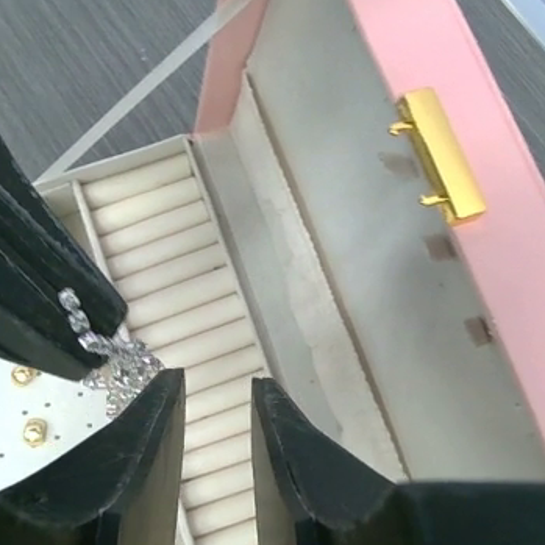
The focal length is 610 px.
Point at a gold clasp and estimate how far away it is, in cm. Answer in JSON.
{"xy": [458, 195], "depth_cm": 13.2}
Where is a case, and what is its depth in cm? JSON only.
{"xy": [350, 238], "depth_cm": 23.1}
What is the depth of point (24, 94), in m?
0.42
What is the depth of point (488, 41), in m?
0.41
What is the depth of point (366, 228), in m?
0.21
